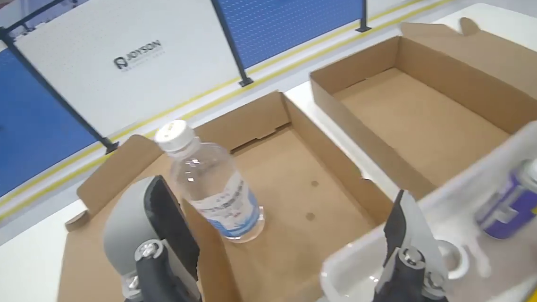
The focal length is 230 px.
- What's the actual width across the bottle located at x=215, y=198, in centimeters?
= 6.2
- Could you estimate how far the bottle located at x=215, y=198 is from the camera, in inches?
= 9.2
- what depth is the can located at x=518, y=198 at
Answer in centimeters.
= 19.6
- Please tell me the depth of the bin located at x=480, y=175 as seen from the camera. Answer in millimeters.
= 210
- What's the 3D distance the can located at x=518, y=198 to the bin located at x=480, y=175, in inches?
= 1.5
